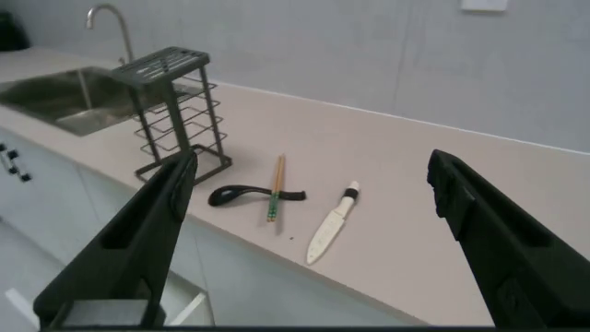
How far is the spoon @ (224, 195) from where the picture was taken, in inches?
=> 19.6 in.
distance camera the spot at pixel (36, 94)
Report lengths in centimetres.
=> 113.9 cm.
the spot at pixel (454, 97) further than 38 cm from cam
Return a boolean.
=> True
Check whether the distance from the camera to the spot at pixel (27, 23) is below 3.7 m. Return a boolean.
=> True
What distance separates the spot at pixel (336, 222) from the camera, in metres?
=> 0.453 m.
